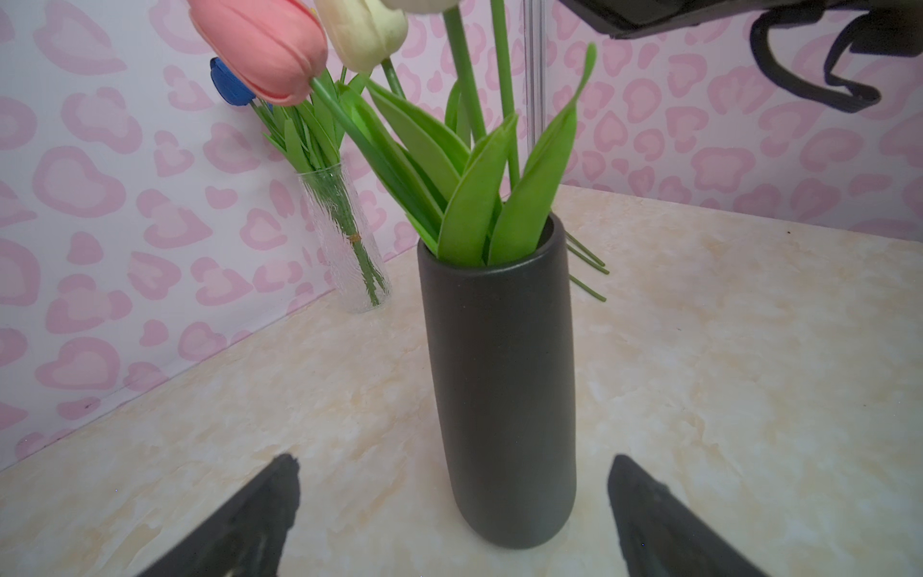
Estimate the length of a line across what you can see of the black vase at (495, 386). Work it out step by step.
True size ≈ 7.3 cm
Opposite edges: (435, 393), (574, 377)
Size in pixels = √((574 − 435)² + (393 − 377)²) = 140 px
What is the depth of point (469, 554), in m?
0.233
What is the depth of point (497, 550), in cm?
23.2
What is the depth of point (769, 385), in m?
0.292
